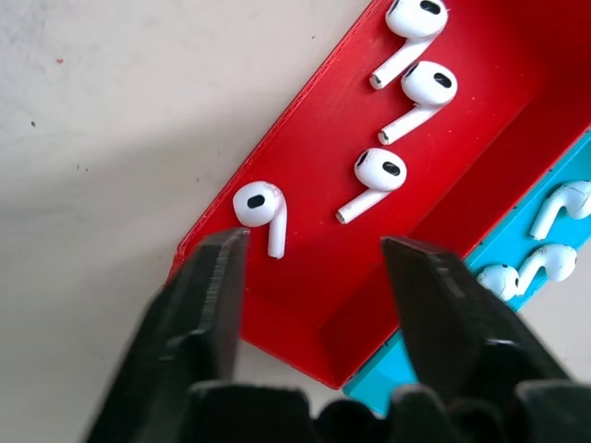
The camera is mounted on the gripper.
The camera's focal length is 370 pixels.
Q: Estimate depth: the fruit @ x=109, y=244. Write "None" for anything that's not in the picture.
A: None
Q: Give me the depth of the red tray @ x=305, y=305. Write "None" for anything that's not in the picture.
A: Roughly 6.2 in
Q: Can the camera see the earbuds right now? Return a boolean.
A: True
